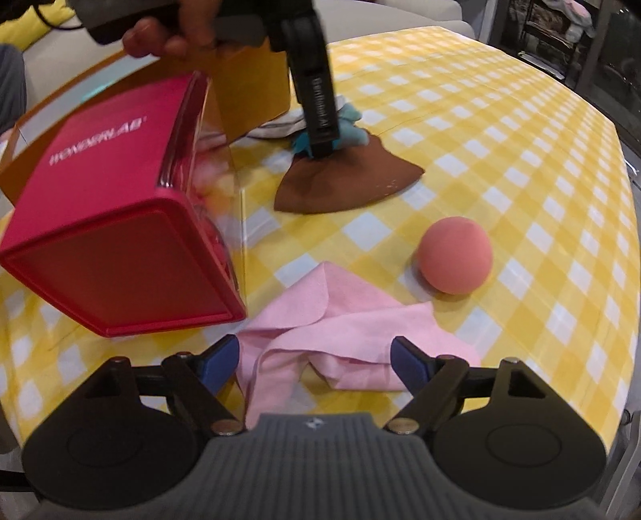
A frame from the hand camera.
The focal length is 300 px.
Is the amber translucent panel seen at 252,88 at less than 100 millimetres from the camera? Answer yes or no.
=> No
distance from the crumpled pale pink cloth seen at 320,320 to the amber translucent panel seen at 252,88? Roughly is fine.
=> ~243 millimetres
Camera-to-crumpled pale pink cloth seen at 320,320 range? Roughly is fine.
=> ~159 millimetres
